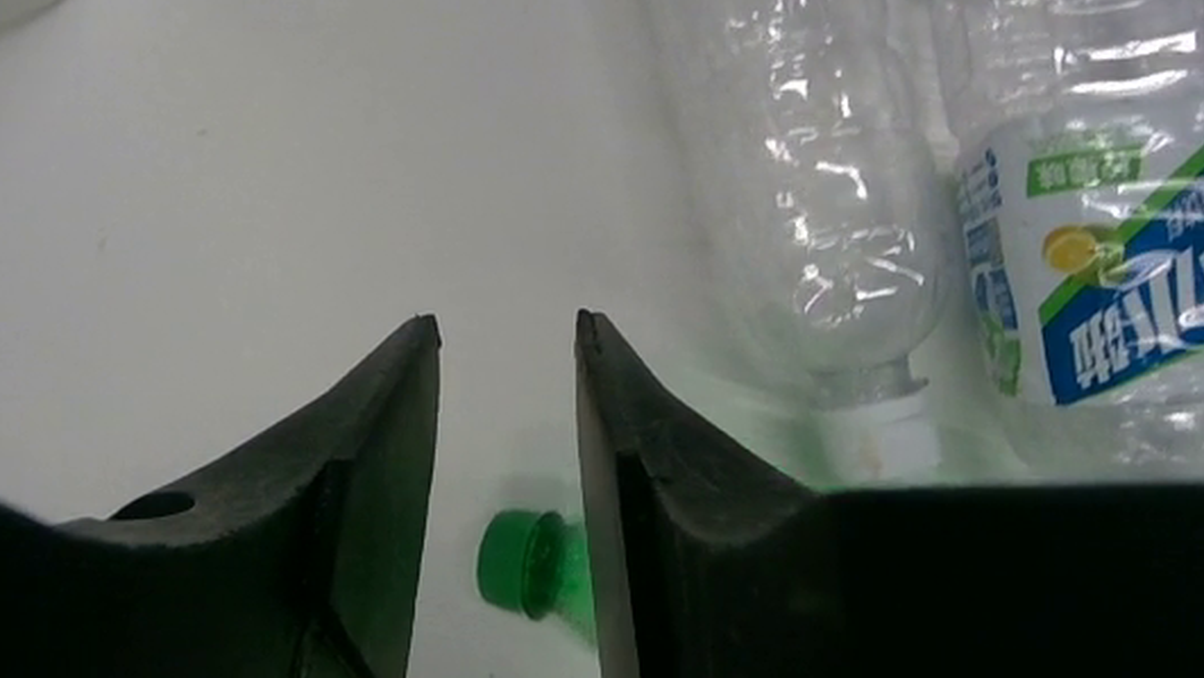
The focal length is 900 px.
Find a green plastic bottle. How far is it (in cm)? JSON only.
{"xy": [536, 574], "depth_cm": 26.4}
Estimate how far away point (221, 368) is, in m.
0.33
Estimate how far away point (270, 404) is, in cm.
32.0
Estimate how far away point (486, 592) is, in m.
0.27
